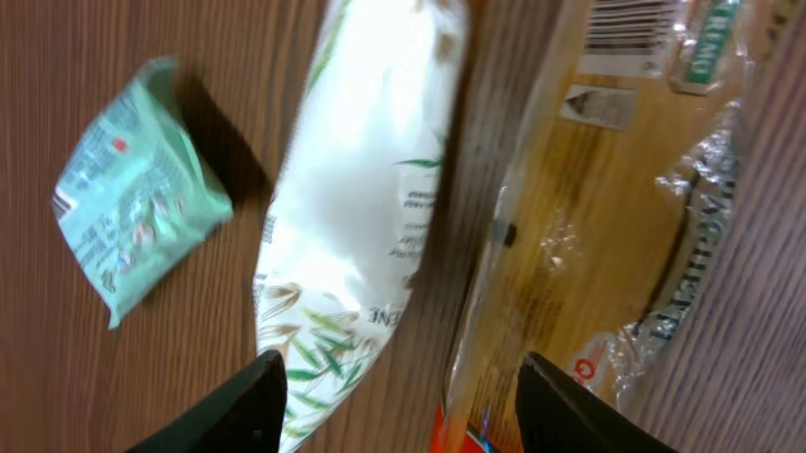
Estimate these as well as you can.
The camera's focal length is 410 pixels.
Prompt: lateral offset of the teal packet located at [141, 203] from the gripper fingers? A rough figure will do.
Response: 5 inches left.

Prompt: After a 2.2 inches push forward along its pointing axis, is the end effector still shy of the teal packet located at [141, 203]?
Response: Yes.

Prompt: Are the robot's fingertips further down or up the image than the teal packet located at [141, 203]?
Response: Down.

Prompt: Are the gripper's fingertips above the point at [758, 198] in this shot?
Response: No.

